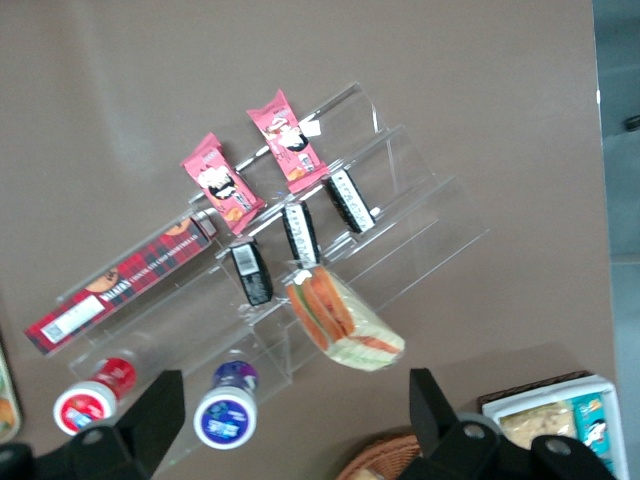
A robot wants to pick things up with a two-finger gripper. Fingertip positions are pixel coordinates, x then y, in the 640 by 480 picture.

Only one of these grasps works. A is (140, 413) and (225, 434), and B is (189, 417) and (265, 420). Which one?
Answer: B

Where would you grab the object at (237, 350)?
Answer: [[185, 399], [271, 415]]

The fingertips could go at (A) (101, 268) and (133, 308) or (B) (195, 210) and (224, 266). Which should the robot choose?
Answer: A

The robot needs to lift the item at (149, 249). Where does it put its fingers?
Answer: [[112, 261], [144, 301]]

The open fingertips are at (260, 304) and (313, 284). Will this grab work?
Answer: No

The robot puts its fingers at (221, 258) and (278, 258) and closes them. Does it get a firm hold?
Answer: Yes

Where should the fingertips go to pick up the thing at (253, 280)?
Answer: [[233, 275], [274, 261]]

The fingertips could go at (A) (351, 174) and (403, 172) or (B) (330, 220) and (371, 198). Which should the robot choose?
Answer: B

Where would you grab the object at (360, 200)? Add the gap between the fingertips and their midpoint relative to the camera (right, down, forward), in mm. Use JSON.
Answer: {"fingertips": [[327, 212], [364, 190]], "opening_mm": 51, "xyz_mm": [26, -47, 462]}

